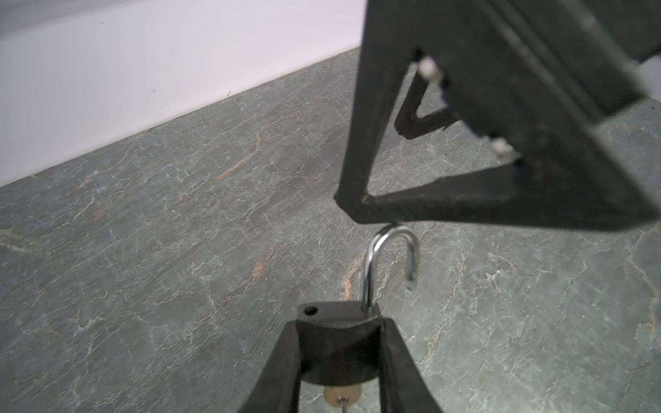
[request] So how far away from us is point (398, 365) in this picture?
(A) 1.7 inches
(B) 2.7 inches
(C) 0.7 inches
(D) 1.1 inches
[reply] B
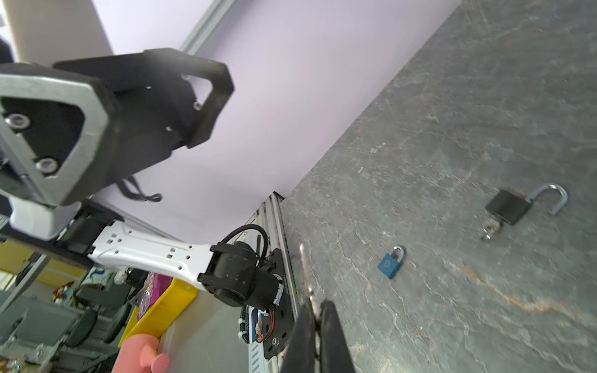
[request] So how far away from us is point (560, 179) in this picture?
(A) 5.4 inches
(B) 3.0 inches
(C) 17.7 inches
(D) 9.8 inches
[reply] D
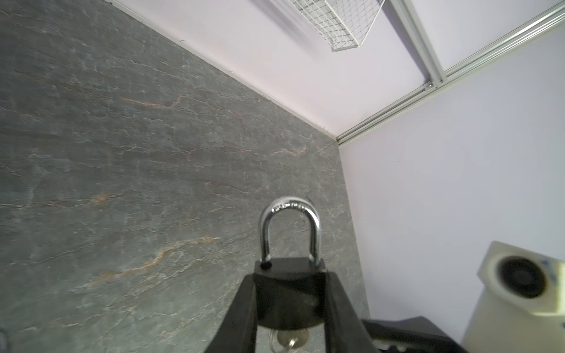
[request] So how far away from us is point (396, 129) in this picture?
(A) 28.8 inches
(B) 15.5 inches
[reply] A
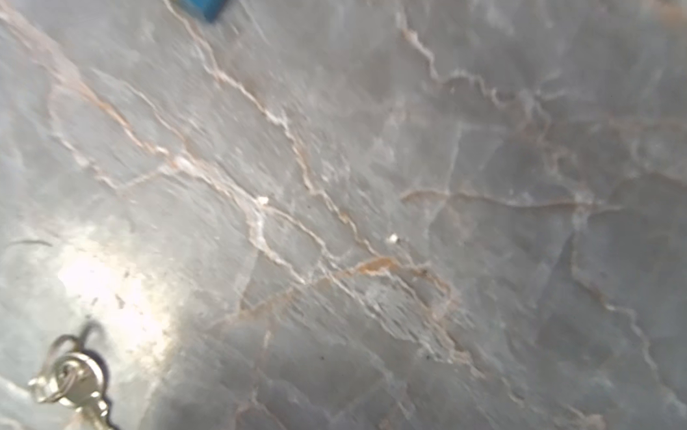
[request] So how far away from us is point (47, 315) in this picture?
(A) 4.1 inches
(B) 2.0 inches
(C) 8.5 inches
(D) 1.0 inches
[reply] A
